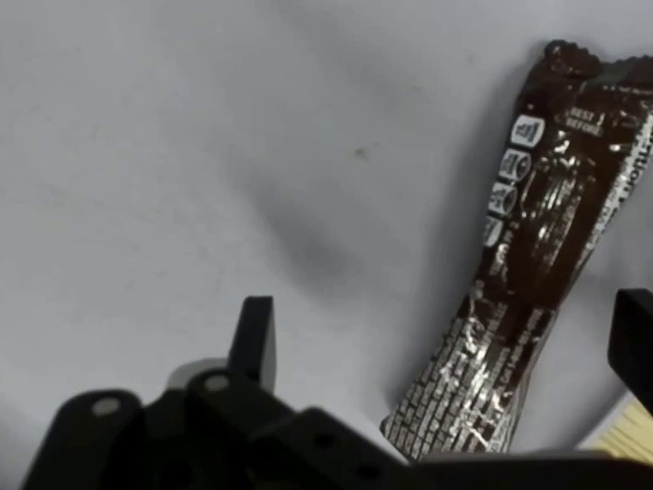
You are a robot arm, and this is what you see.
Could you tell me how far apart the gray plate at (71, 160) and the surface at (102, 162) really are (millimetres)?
9 mm
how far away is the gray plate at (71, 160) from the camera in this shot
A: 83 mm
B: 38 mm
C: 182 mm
C
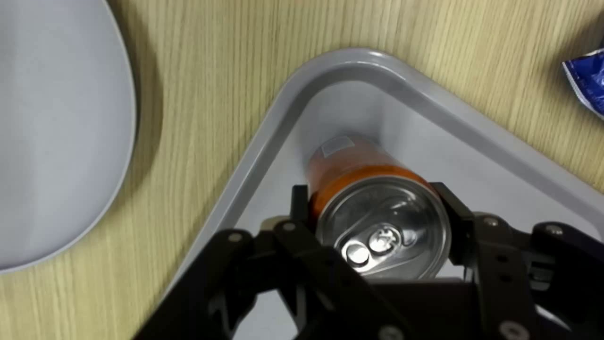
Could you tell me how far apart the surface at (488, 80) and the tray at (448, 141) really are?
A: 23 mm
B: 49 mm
B
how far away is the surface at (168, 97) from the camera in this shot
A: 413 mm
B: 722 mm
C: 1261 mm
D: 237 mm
D
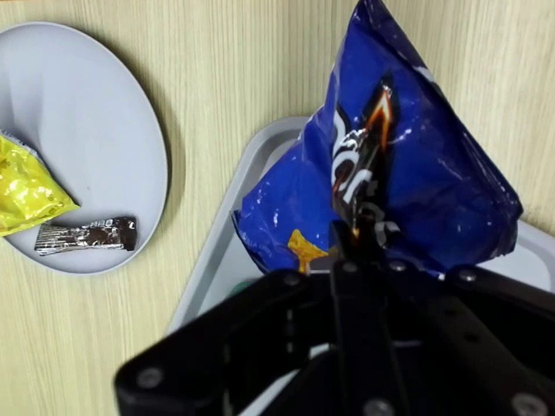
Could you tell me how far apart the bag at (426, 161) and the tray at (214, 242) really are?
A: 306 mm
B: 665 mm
A
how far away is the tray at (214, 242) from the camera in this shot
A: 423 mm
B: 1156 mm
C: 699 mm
A
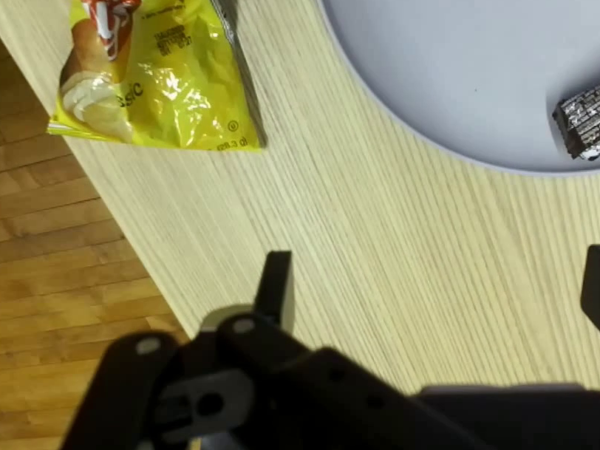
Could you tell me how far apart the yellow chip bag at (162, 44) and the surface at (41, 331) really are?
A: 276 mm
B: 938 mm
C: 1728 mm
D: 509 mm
C
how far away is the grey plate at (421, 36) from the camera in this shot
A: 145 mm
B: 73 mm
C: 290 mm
C
